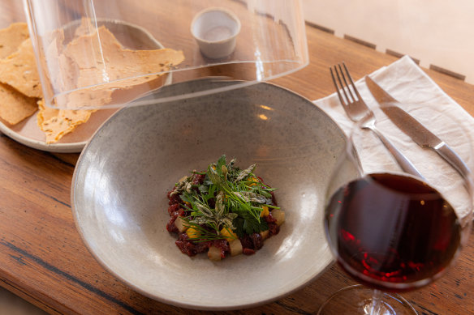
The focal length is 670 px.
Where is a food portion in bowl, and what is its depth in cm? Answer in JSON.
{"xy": [223, 211], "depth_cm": 65.9}
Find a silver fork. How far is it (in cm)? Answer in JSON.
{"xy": [364, 114], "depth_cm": 77.2}
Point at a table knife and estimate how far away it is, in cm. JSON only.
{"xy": [415, 128], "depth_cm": 74.1}
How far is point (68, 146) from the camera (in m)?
0.767
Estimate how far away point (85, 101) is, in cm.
66.1
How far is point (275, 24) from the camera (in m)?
0.639
